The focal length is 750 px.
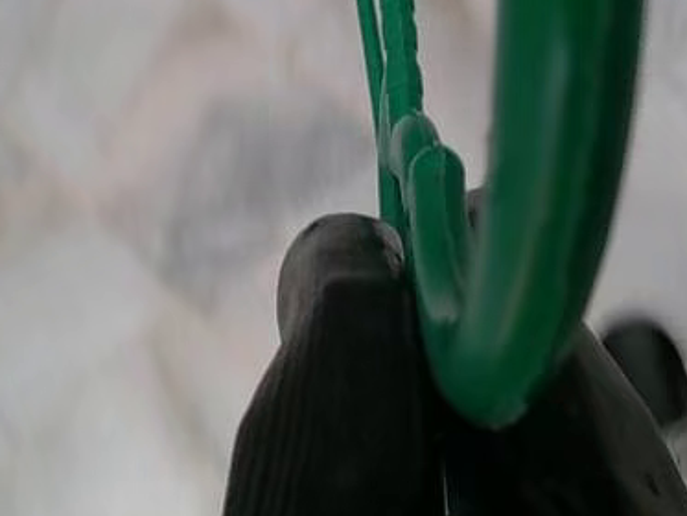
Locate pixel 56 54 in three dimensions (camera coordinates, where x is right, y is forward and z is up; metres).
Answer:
(-0.316, 0.815, 0.224)

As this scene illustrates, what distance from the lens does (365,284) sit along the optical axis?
71 millimetres

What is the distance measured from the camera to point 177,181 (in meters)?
0.768

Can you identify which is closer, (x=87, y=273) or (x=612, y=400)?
(x=612, y=400)

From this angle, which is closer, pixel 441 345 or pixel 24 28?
pixel 441 345

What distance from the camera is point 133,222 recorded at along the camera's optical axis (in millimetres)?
785

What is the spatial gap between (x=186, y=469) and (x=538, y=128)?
0.763 metres

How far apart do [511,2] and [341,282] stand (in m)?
0.029

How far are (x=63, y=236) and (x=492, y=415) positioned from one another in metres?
0.809

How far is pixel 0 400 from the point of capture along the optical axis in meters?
0.845

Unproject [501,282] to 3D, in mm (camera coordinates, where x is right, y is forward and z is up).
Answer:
(14, 65, -2)

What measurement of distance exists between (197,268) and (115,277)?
98 mm

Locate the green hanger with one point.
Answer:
(553,87)

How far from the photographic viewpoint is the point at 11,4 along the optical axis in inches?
32.67

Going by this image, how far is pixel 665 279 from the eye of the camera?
628 millimetres

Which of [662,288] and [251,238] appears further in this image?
[251,238]

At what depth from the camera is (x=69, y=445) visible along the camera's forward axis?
0.821 metres

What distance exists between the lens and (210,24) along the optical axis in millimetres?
767
